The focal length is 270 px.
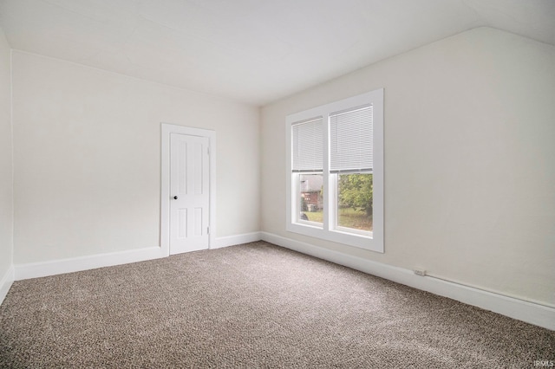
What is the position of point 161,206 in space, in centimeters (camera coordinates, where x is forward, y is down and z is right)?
(427, 35, -186)

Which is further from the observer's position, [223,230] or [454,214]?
[223,230]

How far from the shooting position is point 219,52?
3176mm

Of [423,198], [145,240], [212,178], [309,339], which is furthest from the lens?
[212,178]

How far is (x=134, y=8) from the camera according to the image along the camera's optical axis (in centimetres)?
237

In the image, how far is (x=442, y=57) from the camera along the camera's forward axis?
9.25 ft

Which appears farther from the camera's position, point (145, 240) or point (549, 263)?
point (145, 240)

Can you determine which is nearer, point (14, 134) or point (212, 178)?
point (14, 134)

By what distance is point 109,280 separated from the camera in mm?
3250

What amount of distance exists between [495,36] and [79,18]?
392 centimetres

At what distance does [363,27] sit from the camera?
2.62m

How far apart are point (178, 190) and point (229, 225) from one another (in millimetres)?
1196

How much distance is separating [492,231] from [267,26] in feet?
9.59

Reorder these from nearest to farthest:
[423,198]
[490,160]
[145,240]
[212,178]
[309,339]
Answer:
[309,339] → [490,160] → [423,198] → [145,240] → [212,178]

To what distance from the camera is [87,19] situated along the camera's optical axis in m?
2.55

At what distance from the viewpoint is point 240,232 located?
17.3ft

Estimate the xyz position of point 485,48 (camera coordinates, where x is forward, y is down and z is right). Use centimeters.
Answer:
(253, -130, 198)

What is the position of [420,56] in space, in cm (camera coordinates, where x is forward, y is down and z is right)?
(300, -144, 161)

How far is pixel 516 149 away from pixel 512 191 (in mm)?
378

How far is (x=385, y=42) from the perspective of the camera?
9.57 feet

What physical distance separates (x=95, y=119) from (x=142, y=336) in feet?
9.99

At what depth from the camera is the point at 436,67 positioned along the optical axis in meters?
2.87

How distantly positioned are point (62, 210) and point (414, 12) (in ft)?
15.0
